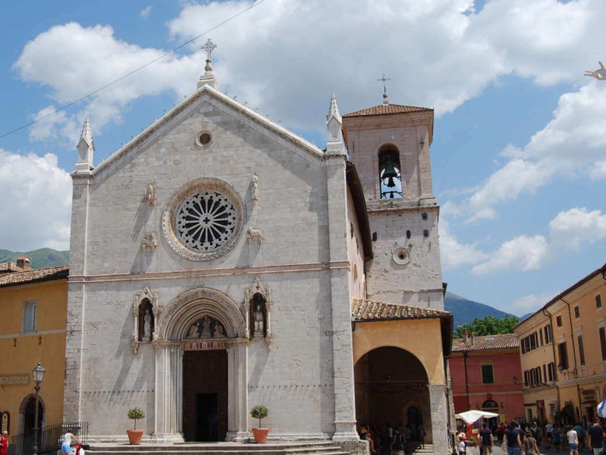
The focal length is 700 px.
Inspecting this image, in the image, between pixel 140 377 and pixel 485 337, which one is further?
pixel 485 337

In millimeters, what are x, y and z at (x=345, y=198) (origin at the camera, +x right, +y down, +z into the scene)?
(1577, -1067, 25863)

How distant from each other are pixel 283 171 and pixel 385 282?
11634 mm

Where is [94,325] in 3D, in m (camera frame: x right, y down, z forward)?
(-7.79, 3.65, 26.60)

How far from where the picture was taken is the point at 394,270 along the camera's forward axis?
35991 mm

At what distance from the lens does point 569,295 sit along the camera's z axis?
125 ft

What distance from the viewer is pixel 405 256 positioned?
36.0 m

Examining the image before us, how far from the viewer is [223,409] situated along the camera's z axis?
26.2 metres

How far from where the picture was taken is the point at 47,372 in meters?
27.7

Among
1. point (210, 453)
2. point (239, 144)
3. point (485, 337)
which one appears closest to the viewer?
point (210, 453)

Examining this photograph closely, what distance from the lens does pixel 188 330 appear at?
2651cm

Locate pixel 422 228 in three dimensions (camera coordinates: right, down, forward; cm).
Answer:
(616, 4, 3609)

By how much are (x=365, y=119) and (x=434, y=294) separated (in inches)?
396

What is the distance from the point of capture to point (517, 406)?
189 ft

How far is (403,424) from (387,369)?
260 centimetres

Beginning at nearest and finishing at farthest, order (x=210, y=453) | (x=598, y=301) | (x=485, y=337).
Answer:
(x=210, y=453) → (x=598, y=301) → (x=485, y=337)

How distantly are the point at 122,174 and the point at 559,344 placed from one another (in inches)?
1095

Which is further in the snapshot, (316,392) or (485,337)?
(485,337)

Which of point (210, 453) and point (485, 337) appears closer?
point (210, 453)

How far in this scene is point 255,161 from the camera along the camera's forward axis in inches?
1065

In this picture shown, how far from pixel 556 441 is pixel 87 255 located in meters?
24.5

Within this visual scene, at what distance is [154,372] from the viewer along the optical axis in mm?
25584

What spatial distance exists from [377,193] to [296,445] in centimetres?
1723
